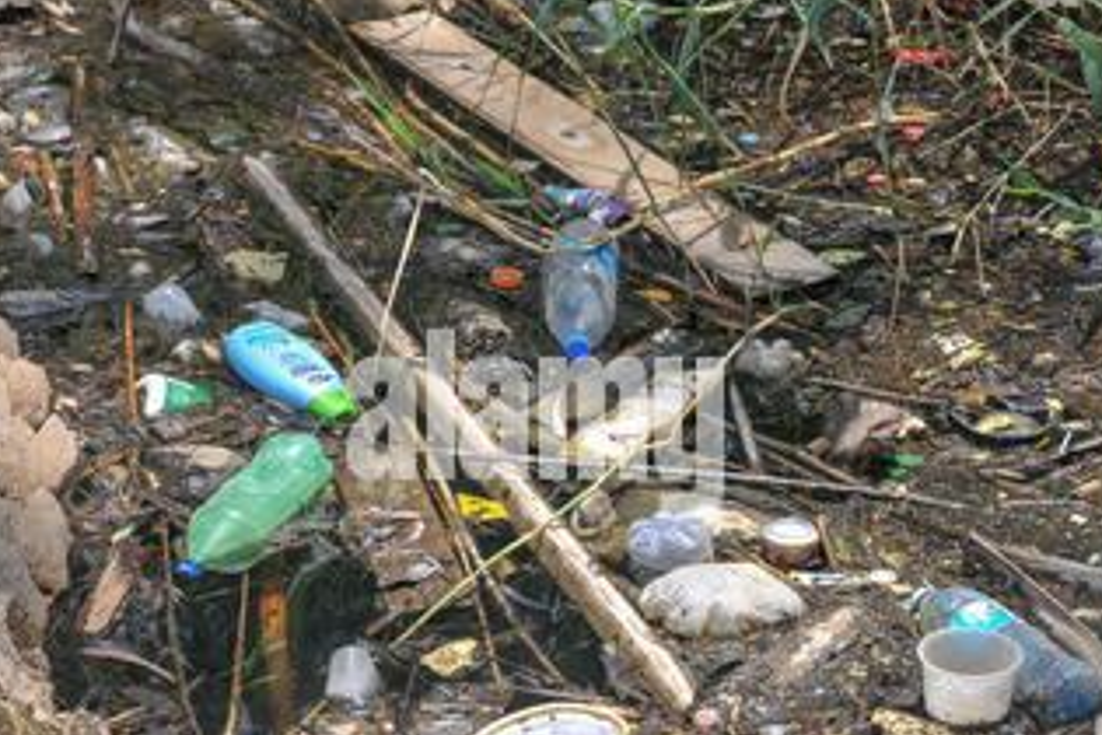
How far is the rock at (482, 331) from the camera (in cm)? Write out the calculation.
Edge pixels: (443, 325), (509, 325)
Actual size ≈ 12.6 cm
Size in the image = 509 − 443 = 66 px
Focal length ≈ 1610 px
Distance = focal length × actual size ÷ size in the image = 1610 × 12.6 ÷ 66 = 307.4 cm
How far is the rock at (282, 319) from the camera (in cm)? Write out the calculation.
Edge pixels: (244, 306), (313, 328)
Actual size ≈ 13.9 cm
Size in the image = √((313 − 244)² + (328 − 306)²) = 72 px
Distance = focal length × actual size ÷ size in the image = 1610 × 13.9 ÷ 72 = 310.8 cm
